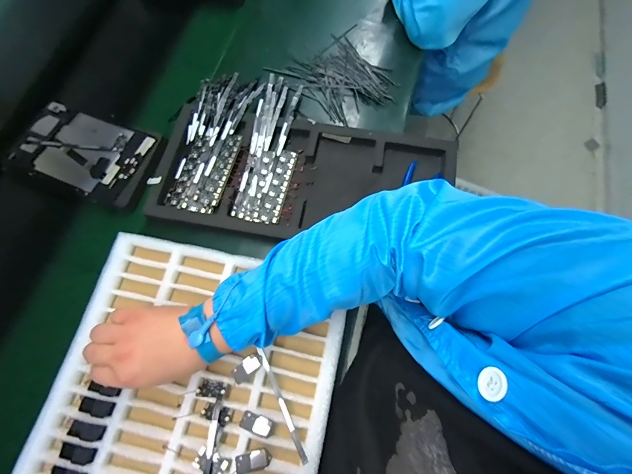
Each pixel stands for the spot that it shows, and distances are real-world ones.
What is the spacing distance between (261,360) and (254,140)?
36.1cm

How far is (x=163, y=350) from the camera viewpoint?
1.091 feet

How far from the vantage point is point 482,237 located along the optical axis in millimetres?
242

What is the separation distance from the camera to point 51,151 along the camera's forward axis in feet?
1.85

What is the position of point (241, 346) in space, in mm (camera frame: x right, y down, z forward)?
(-83, 121, 347)

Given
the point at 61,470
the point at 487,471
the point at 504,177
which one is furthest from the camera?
the point at 504,177

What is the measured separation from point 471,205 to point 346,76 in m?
0.45

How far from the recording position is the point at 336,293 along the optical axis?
32.2 cm

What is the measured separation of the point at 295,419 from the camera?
38.0cm

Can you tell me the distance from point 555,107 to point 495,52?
763mm

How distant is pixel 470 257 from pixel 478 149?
1491 mm

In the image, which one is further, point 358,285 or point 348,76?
point 348,76

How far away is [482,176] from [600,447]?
5.329ft

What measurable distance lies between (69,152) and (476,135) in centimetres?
154.5

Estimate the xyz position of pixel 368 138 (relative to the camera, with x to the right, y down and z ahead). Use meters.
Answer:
(0.090, -0.169, 0.541)

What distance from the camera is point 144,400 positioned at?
398mm

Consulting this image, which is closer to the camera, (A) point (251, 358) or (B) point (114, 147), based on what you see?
(A) point (251, 358)

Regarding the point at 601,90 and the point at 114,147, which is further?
the point at 601,90

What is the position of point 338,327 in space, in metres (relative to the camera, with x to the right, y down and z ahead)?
(0.030, 0.117, 0.405)

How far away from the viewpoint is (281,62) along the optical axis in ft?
2.10

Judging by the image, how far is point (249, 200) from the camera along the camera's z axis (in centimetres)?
51.4

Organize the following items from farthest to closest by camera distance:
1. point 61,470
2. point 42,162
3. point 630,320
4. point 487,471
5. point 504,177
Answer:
point 504,177, point 42,162, point 61,470, point 487,471, point 630,320

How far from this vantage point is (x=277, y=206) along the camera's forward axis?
515mm
